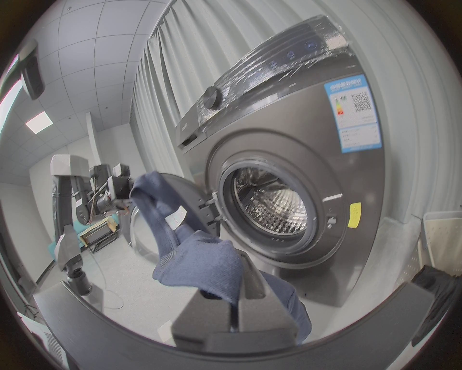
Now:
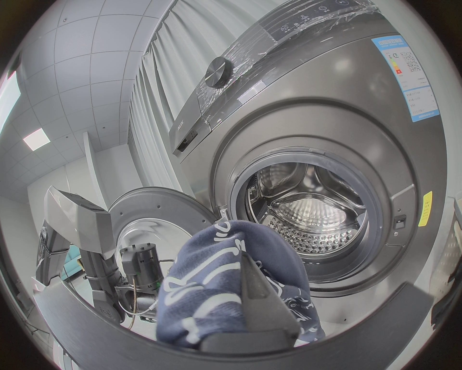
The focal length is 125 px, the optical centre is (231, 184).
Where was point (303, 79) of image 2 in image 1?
[265, 115]
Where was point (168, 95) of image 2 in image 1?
[173, 81]
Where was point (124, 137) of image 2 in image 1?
[126, 116]
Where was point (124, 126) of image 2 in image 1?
[127, 106]
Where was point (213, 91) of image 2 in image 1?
[208, 110]
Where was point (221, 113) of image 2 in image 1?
[214, 127]
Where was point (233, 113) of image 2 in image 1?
[221, 129]
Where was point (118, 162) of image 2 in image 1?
[120, 142]
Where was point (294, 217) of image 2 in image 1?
[273, 204]
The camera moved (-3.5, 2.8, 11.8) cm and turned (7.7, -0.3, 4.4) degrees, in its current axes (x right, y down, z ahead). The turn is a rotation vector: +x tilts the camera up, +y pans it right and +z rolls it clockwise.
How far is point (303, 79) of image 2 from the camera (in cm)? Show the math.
In image 1: (265, 115)
Lens distortion: too large to triangulate
Estimated depth: about 11.6 cm
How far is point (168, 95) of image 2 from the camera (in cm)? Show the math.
In image 1: (173, 81)
Lens distortion: too large to triangulate
Estimated depth: about 110.0 cm
